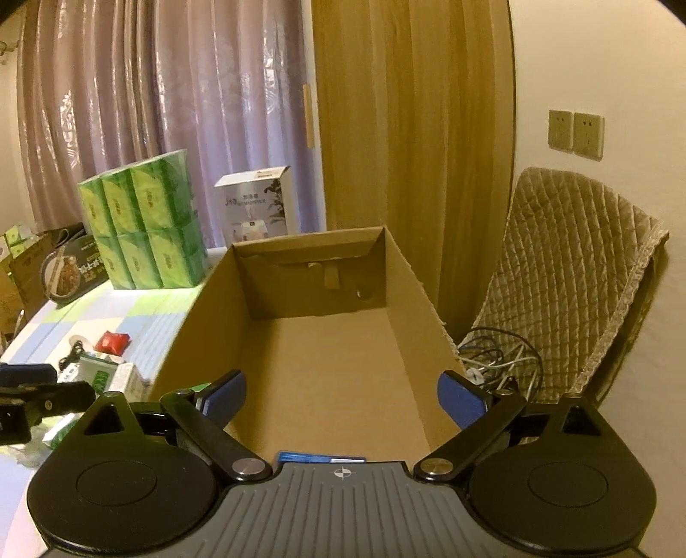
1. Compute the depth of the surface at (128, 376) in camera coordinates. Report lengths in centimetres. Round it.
I'd say 33 centimetres.
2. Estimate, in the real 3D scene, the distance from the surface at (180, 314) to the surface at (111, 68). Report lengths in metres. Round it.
1.54 metres
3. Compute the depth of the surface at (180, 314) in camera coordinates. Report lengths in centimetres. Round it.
I'd estimate 51 centimetres.
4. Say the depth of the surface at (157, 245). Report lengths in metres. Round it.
The camera is 0.54 metres from the surface at (157, 245).
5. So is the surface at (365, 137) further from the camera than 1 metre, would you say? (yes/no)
No
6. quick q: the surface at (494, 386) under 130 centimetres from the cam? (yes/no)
Yes
